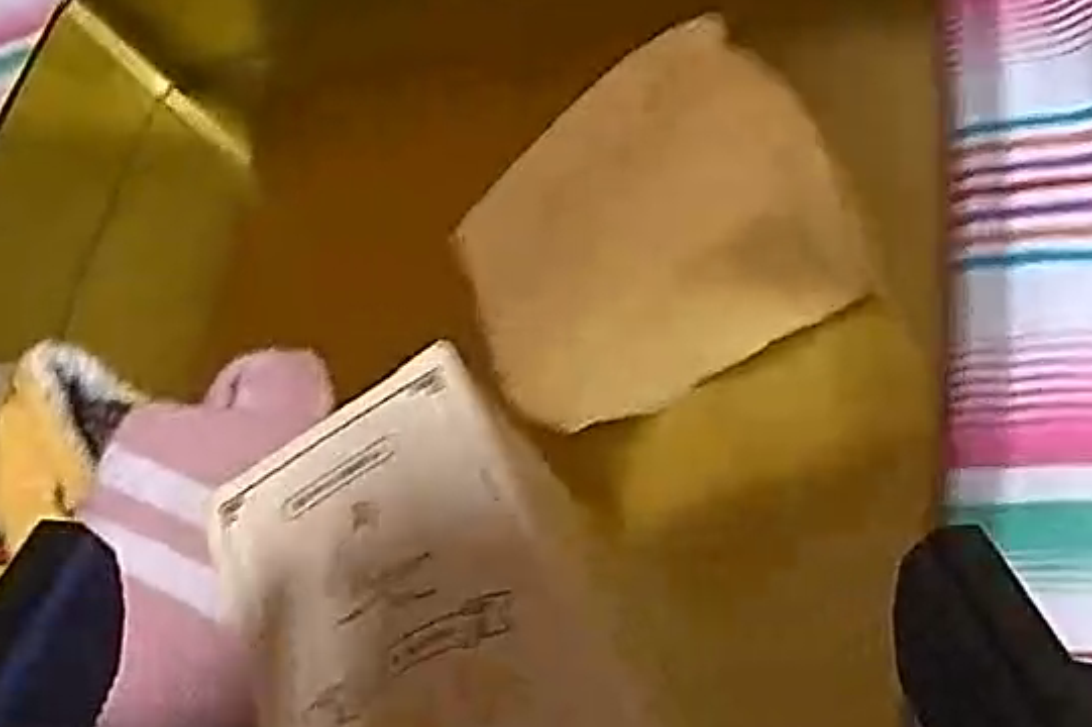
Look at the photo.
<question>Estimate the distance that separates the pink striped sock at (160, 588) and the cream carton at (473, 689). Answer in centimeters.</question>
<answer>7.8 cm</answer>
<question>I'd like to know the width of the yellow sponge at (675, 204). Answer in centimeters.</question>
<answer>7.3 cm</answer>
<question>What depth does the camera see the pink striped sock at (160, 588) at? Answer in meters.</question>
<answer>0.208 m</answer>
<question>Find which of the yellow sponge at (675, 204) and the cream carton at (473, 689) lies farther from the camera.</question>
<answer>The yellow sponge</answer>
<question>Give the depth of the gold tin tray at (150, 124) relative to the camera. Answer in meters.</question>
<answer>0.386 m</answer>
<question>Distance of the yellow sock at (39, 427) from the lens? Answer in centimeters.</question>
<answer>24.9 cm</answer>
